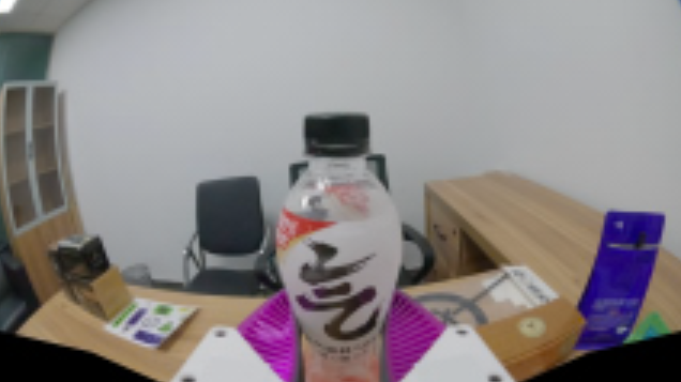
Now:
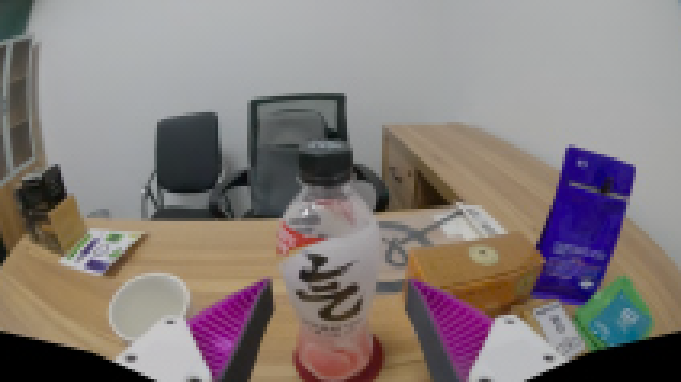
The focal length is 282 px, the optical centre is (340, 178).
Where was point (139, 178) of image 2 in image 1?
[180, 239]
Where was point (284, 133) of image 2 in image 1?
hidden
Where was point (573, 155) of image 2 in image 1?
[612, 218]
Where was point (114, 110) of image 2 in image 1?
[150, 170]
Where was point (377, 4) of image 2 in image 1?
[406, 58]
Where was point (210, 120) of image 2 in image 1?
[251, 184]
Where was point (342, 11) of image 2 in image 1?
[372, 68]
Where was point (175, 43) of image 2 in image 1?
[209, 105]
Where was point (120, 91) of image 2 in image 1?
[155, 151]
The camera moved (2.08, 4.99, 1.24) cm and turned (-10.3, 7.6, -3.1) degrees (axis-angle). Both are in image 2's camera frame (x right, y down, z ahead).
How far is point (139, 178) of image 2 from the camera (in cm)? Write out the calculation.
Same point in image 1: (180, 239)
Lens distortion: too large to triangulate
Depth ≈ 148.8 cm
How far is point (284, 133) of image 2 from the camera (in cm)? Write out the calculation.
Same point in image 1: hidden, so can't triangulate
Depth ≈ 104.0 cm
